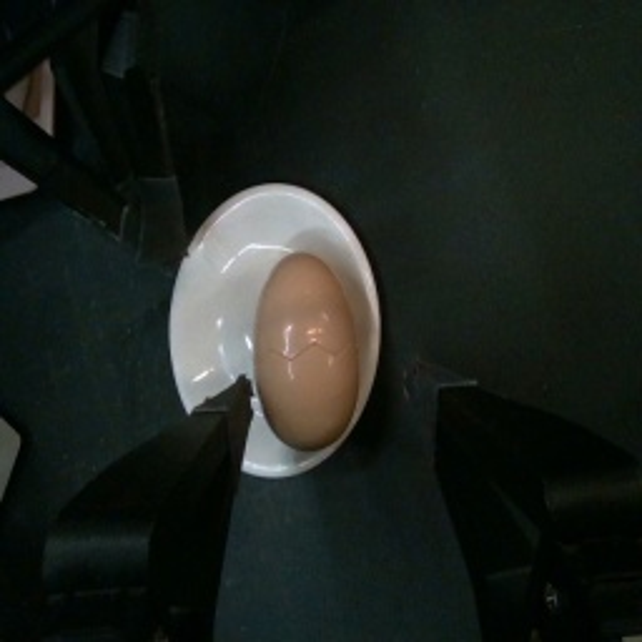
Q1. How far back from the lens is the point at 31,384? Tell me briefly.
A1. The depth of the point at 31,384 is 0.221 metres.

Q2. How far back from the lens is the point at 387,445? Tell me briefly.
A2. The depth of the point at 387,445 is 0.182 metres.

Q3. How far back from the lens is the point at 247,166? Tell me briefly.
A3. The depth of the point at 247,166 is 0.197 metres.

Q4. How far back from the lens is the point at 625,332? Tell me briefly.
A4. The depth of the point at 625,332 is 0.167 metres.

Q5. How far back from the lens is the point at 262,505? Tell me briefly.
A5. The depth of the point at 262,505 is 0.193 metres.

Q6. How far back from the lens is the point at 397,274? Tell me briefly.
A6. The depth of the point at 397,274 is 0.182 metres.

